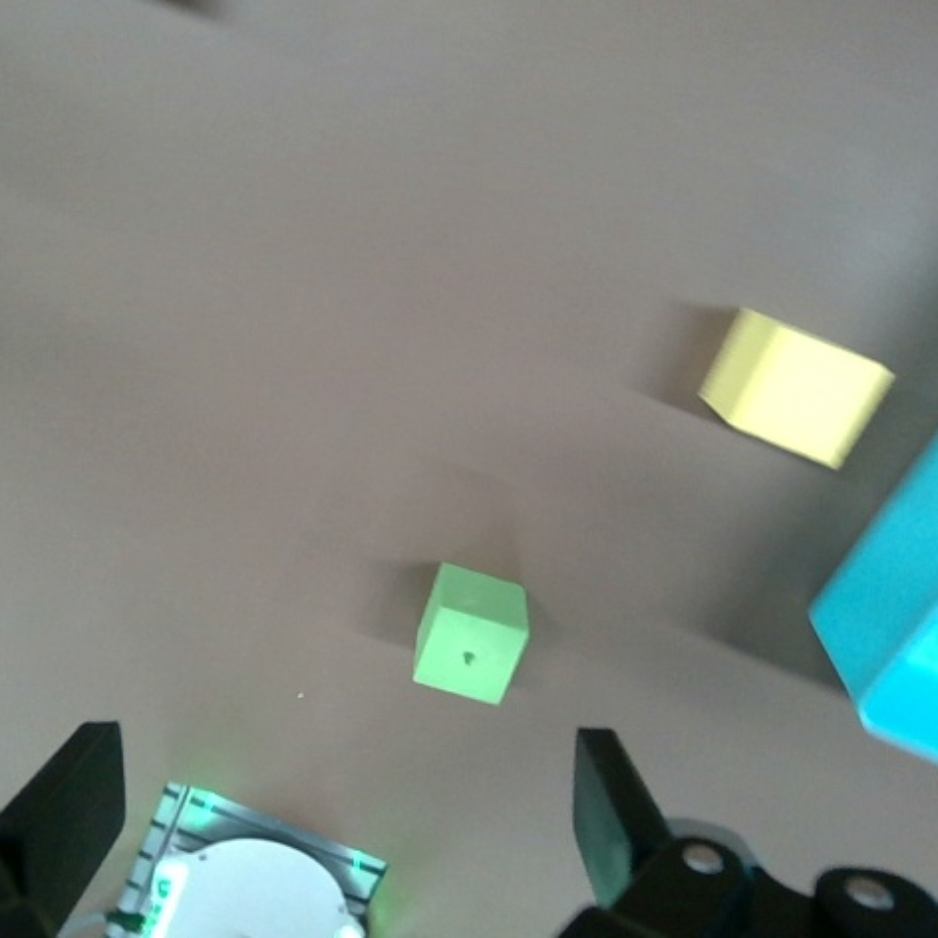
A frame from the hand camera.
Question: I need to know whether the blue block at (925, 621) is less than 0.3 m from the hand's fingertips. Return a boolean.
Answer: false

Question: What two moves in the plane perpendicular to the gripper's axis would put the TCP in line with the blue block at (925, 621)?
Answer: right 0.304 m / down 0.058 m

